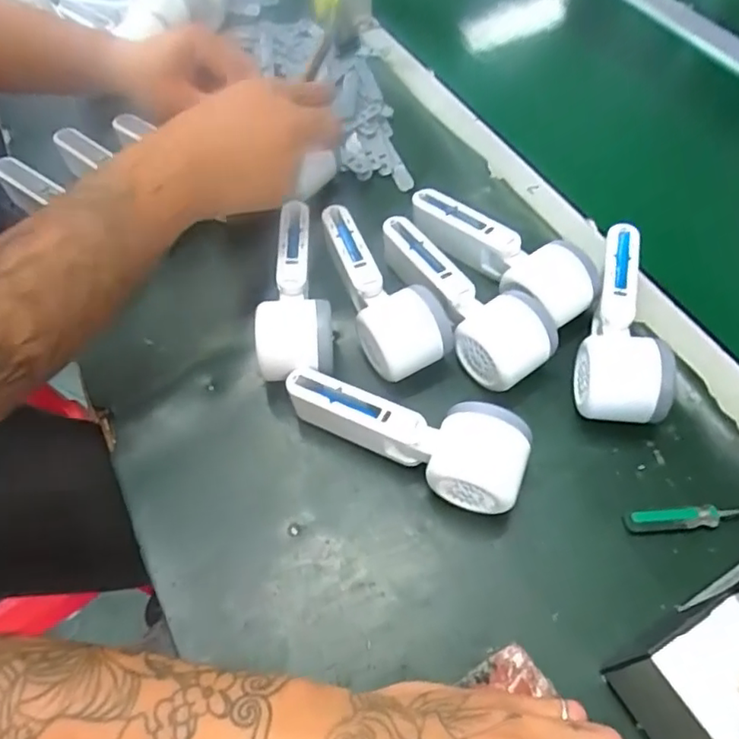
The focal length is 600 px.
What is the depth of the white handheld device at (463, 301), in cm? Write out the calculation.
Edges: (382, 225), (549, 357)
Physical size ≈ 16.5 cm
Size in the image = sqrt((549 - 382)^2 + (357 - 225)^2) = 213 px
Depth = focal length * physical size / size in the image = 600 * 16.5 / 213 = 46.5 cm
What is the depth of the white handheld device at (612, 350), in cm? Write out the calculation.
Edges: (624, 223), (624, 422)
Physical size ≈ 15.0 cm
Size in the image = 422 - 223 = 199 px
Depth = focal length * physical size / size in the image = 600 * 15.0 / 199 = 45.2 cm
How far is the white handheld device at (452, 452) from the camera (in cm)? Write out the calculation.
Edges: (286, 387), (525, 468)
Physical size ≈ 17.0 cm
Size in the image = sqrt((525 - 286)^2 + (468 - 387)^2) = 252 px
Depth = focal length * physical size / size in the image = 600 * 17.0 / 252 = 40.5 cm
